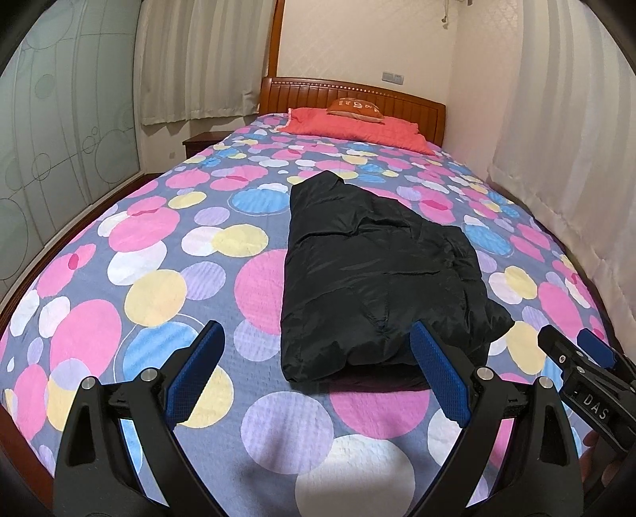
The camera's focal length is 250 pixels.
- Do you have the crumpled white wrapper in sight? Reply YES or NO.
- NO.
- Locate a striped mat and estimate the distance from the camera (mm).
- This image doesn't seem to have a striped mat in it.
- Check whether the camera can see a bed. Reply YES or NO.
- YES.
